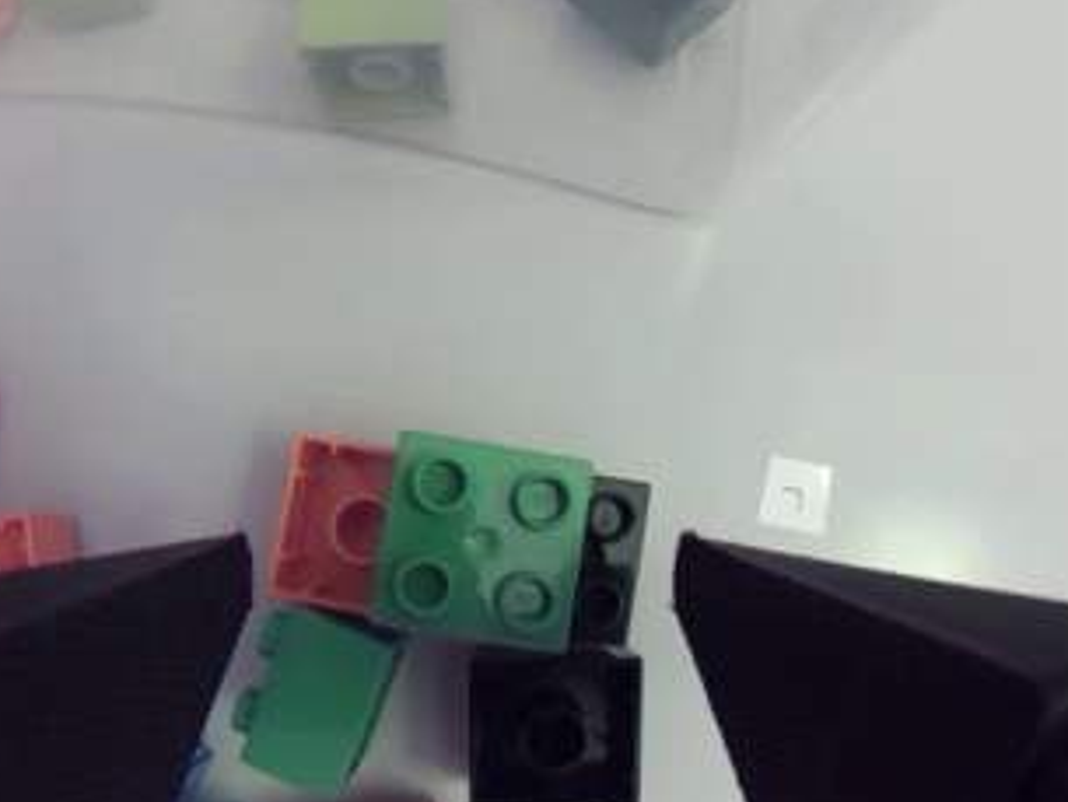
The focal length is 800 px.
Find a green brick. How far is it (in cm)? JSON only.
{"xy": [488, 537], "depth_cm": 12.2}
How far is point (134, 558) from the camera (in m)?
0.08
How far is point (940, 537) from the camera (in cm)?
15.8
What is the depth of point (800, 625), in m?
0.07
